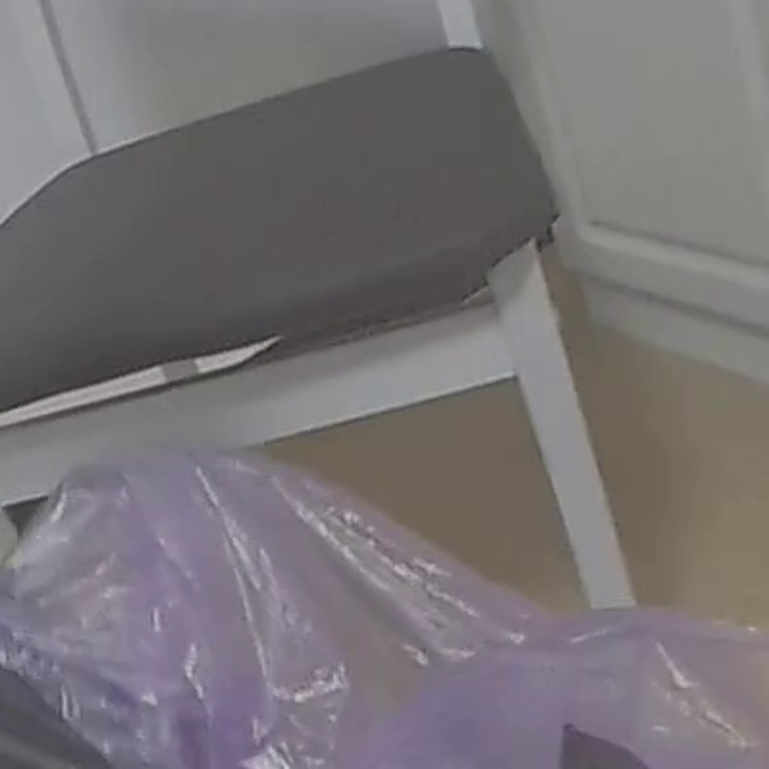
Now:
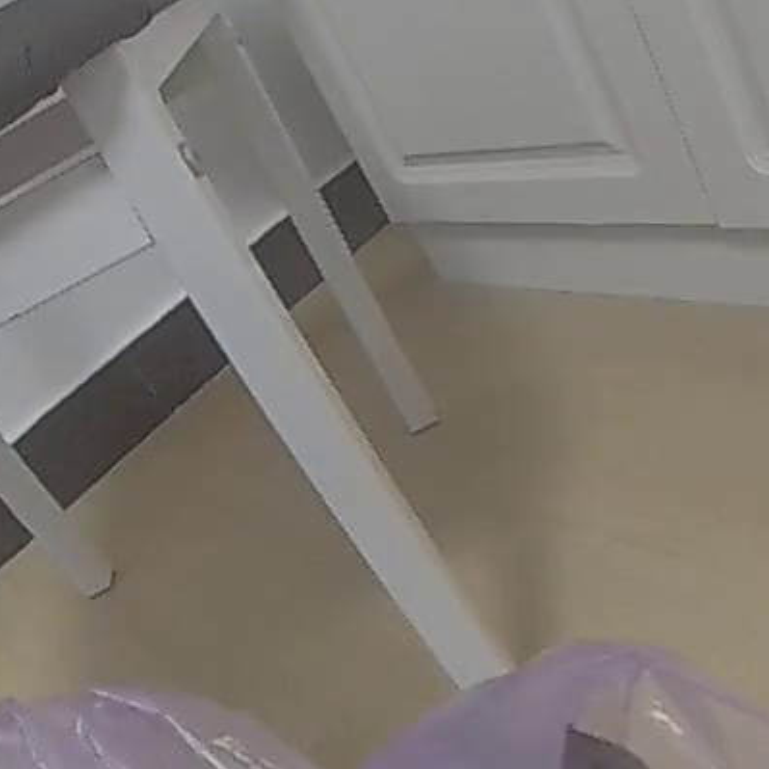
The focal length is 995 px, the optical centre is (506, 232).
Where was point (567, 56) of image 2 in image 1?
[768, 192]
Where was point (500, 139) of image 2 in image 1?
[686, 234]
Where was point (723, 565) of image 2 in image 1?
out of view
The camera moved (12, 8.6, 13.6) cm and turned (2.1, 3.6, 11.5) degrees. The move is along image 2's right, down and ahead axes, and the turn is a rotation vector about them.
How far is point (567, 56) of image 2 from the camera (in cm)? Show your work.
Same point in image 1: (768, 192)
Lens distortion: small
Corrected for the turn = (768, 192) rotated by (-2.1, -3.6, -11.5) degrees = (693, 184)
Disparity in y = 184 − 56 = 128 px
Pixels from centre = 184 − 232 = -48 px
Depth = (focal length × move down − pixels from centre × move ahead) / disparity = (995 × 8.6 − (-48) × 13.6) / 128 = (8557 − (-652.8)) / 128 = 9209.8 / 128 = 72.0 cm
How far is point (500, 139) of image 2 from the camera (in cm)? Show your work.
Same point in image 1: (686, 234)
Lens distortion: small
Corrected for the turn = (686, 234) rotated by (-2.1, -3.6, -11.5) degrees = (623, 241)
Disparity in x = 623 − 500 = 123 px
Pixels from centre = 623 − 506 = 117 px
Depth = (focal length × move right − pixels from centre × move ahead) / disparity = (995 × 12 − 117 × 13.6) / 123 = (11940 − 1591.2) / 123 = 10348.8 / 123 = 84.1 cm
